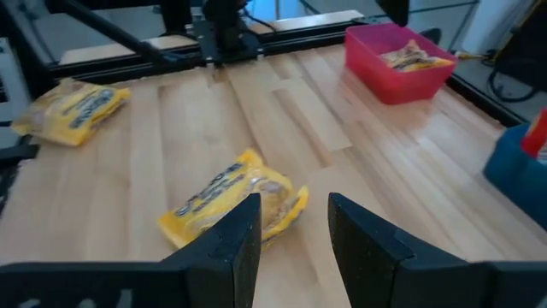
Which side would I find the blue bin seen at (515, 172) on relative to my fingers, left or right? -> Right.
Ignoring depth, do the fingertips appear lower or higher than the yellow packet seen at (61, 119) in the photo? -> Lower.
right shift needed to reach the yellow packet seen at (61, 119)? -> No.
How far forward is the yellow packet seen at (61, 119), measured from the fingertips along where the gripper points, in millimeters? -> Approximately 306 millimeters.
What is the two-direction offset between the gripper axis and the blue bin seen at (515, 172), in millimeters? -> 282 millimeters right; 78 millimeters down.
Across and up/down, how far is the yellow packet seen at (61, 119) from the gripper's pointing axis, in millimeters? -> 325 millimeters left; 37 millimeters down.
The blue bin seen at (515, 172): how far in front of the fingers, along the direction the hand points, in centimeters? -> Approximately 20.5 centimeters.
